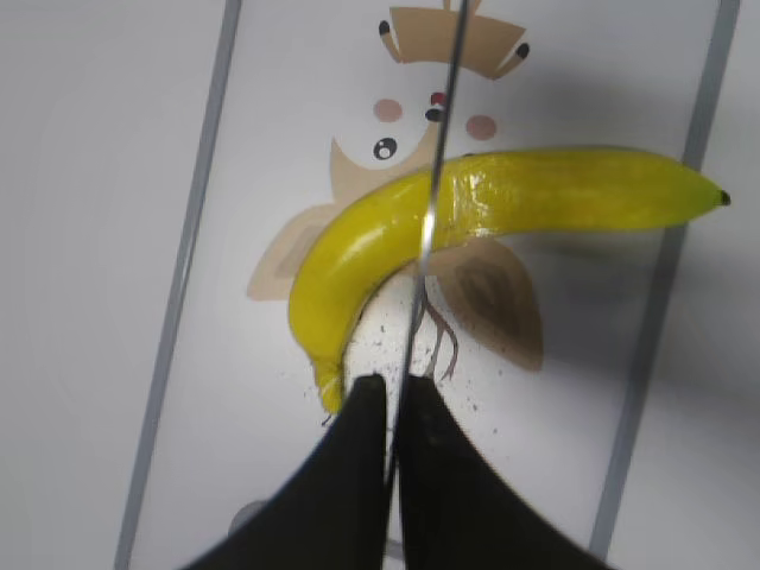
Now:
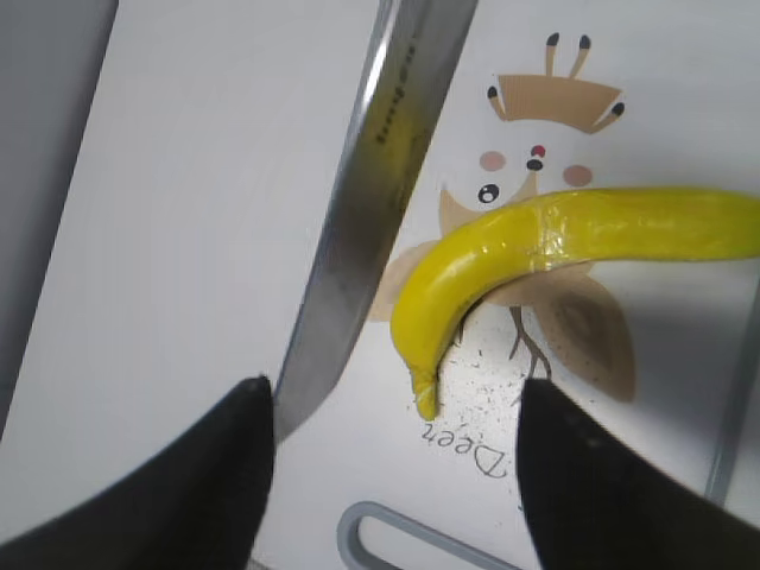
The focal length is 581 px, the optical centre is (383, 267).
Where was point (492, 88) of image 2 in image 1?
[384, 23]
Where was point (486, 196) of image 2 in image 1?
[382, 152]
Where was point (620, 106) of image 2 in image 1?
[525, 47]
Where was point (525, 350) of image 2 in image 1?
[430, 323]
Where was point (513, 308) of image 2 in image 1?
[416, 278]
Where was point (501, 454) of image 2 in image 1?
hidden
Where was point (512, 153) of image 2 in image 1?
[409, 101]
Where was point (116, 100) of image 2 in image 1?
out of view
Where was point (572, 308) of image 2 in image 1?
[479, 275]
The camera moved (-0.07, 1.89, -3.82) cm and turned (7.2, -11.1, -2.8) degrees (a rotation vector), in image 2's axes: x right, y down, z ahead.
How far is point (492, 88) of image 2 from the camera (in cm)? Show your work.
Same point in image 1: (384, 23)
Lens distortion: small
With the camera's turn undone = (384, 23) rotated by (-7.2, 11.1, 2.8) degrees = (506, 104)
Shift in y = 104 - 88 = 16 px
Pixels from centre = 104 - 267 = -163 px
Depth = (focal length * move down - pixels from centre * move ahead) / shift = (581 * 1.89 - (-163) * (-3.82)) / 16 = (1098.09 - 622.66) / 16 = 475.43 / 16 = 29.7 cm
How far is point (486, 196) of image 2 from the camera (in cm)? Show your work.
Same point in image 1: (382, 152)
Lens distortion: small
With the camera's turn undone = (382, 152) rotated by (-7.2, 11.1, 2.8) degrees = (499, 228)
Shift in y = 228 - 196 = 32 px
Pixels from centre = 228 - 267 = -39 px
Depth = (focal length * move down - pixels from centre * move ahead) / shift = (581 * 1.89 - (-39) * (-3.82)) / 32 = (1098.09 - 148.98) / 32 = 949.11 / 32 = 29.7 cm
